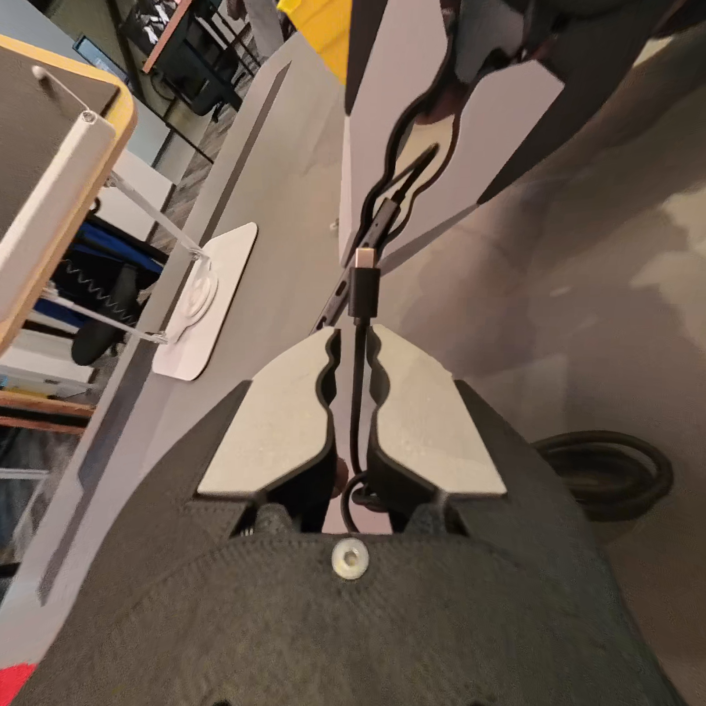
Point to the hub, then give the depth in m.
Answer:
(340, 294), 0.152 m

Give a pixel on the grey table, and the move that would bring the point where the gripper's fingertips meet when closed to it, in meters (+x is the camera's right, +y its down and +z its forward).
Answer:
[535, 305], offset (0.095, -0.014, 0.012)

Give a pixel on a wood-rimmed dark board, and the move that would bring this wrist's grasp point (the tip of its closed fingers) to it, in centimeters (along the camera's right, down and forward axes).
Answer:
(29, 125), offset (-31.0, -20.8, 14.1)

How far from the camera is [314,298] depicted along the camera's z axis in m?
0.270

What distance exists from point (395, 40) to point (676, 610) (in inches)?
8.31

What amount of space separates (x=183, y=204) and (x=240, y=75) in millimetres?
1803

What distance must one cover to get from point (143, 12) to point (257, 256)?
106.52 inches

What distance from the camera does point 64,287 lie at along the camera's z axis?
155.1 cm

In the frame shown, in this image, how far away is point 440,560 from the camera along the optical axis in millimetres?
49

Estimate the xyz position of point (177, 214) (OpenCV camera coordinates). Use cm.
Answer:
(-218.0, -171.4, 367.7)

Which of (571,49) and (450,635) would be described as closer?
(450,635)

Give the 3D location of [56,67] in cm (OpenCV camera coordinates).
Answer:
(-30.6, -29.4, 30.6)

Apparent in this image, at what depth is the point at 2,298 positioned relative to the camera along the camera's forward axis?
0.246 m

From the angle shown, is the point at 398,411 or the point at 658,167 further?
the point at 658,167

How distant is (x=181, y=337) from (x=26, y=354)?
3789 mm

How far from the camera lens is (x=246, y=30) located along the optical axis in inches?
166.04

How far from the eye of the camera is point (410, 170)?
0.201 m

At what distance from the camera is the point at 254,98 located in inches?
25.48

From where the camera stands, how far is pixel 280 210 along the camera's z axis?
1.231 feet
